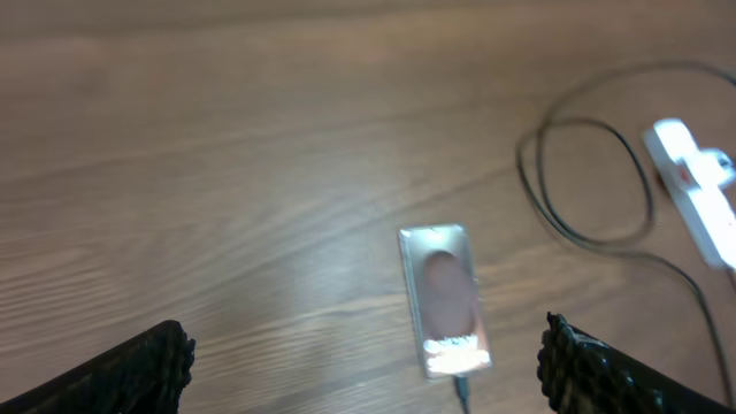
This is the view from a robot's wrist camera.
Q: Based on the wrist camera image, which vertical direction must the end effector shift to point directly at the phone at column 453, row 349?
down
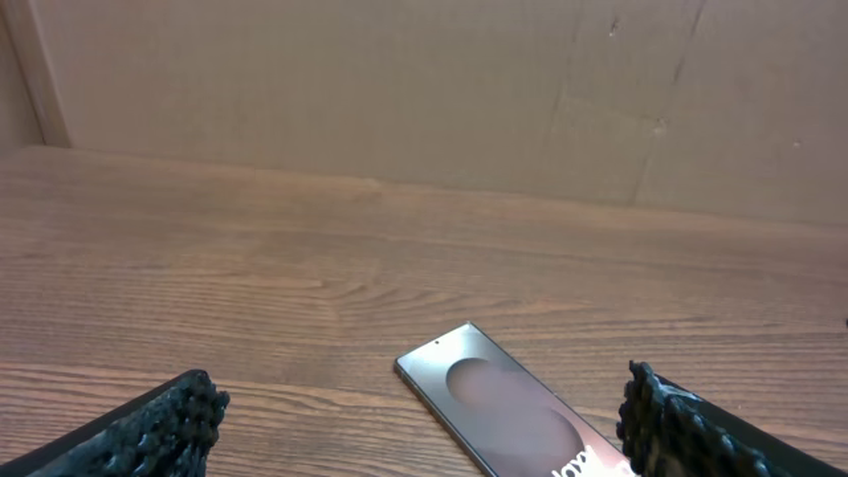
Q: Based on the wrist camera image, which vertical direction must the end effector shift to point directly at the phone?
down
